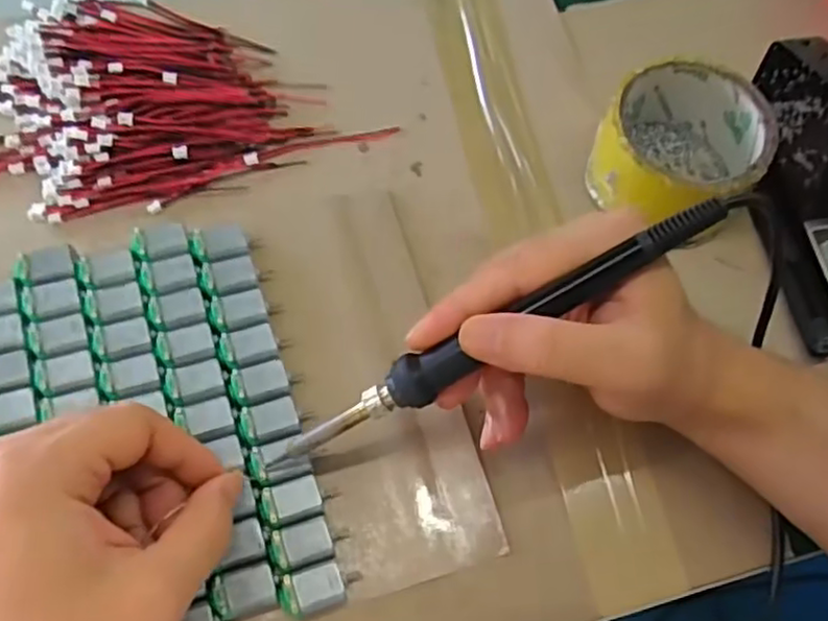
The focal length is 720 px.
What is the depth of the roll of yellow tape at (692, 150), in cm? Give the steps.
Opposite edges: (594, 141), (778, 141)
Actual size ≈ 9.7 cm
Size in pixels = 778 − 594 = 184 px
Distance = focal length × actual size ÷ size in pixels = 720 × 9.7 ÷ 184 = 38.0 cm
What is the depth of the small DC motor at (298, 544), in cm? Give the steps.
Opposite edges: (269, 555), (331, 535)
Actual size ≈ 2.8 cm
Size in pixels = √((331 − 269)² + (555 − 535)²) = 65 px
Distance = focal length × actual size ÷ size in pixels = 720 × 2.8 ÷ 65 = 31.0 cm
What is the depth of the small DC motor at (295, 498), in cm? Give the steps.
Opposite edges: (260, 512), (320, 493)
Actual size ≈ 2.8 cm
Size in pixels = √((320 − 260)² + (512 − 493)²) = 63 px
Distance = focal length × actual size ÷ size in pixels = 720 × 2.8 ÷ 63 = 32.0 cm
